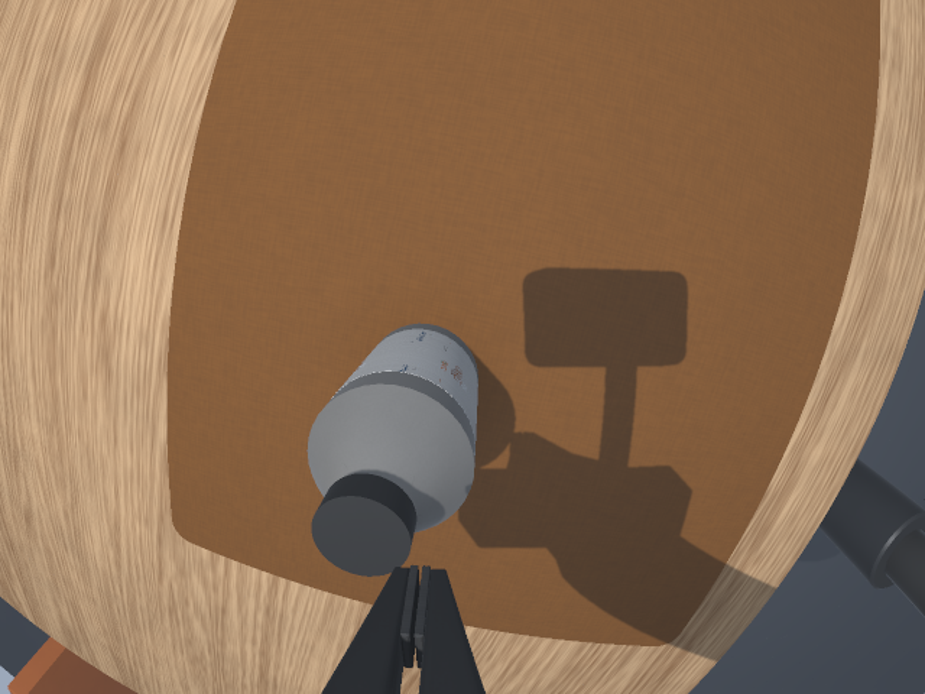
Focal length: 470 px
Question: If I want the jaws centered on pixel (x=412, y=395) vertically in the wrist view, how far up or down do I go? [cm]
Answer: 2.1 cm up

Question: How much left-right adjustment before the fingers are lined up with the bottle seen at (x=395, y=448)? [cm]
Answer: 1.2 cm to the left

Question: How far would my fingertips travel in a straight line to get to pixel (x=603, y=470)? [cm]
Answer: 20.7 cm

Question: Vertical misalignment, gripper frame, to the bottle seen at (x=395, y=448): how much and which way? [cm]
Answer: 1.0 cm up

